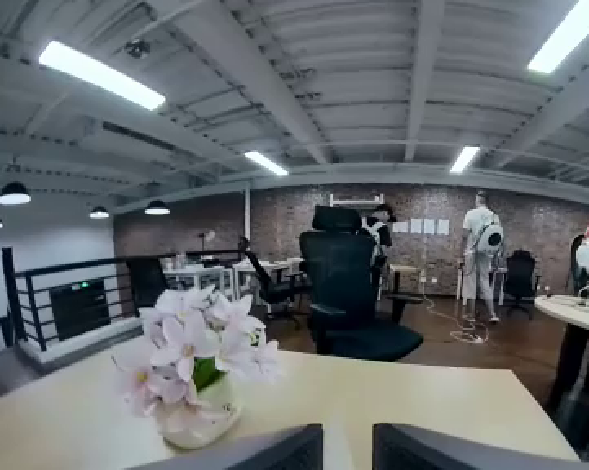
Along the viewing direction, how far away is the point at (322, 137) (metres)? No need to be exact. The camera is 4.25 m from the point at (322, 137).
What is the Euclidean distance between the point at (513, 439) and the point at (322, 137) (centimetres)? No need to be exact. It comes to 452 cm.
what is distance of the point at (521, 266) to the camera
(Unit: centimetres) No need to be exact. Maybe 276 cm.
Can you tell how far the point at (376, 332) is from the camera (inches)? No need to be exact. It's about 48 in away.
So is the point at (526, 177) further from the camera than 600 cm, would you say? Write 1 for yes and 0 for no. 0
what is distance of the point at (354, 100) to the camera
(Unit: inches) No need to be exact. Close to 121 in.
